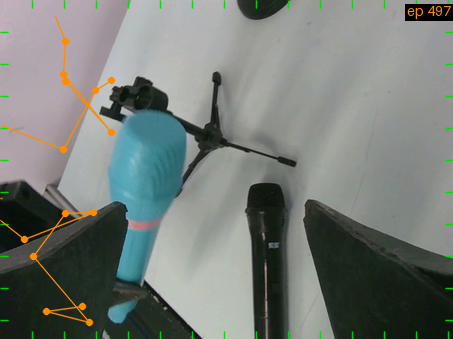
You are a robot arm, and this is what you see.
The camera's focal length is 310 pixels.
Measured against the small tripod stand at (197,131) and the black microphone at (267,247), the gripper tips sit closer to the black microphone.
